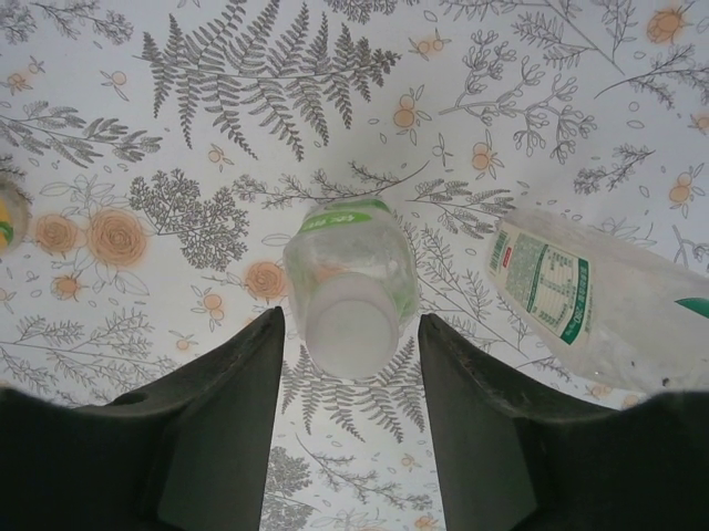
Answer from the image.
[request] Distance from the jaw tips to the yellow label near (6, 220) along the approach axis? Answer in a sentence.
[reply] The fingertips would come level with the yellow label near (6, 220) after a forward move of 11.4 centimeters.
